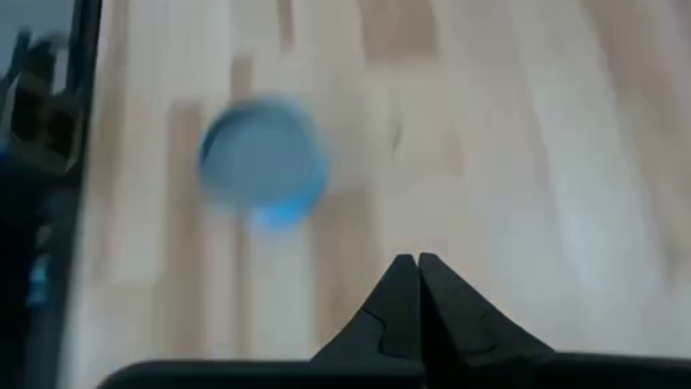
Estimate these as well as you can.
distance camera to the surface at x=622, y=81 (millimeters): 233
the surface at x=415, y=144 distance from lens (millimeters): 243
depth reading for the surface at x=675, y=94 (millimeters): 224
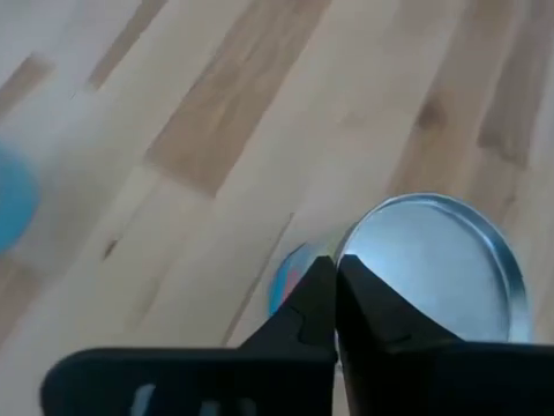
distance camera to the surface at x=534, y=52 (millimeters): 256
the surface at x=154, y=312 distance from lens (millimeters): 185
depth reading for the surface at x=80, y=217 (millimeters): 193
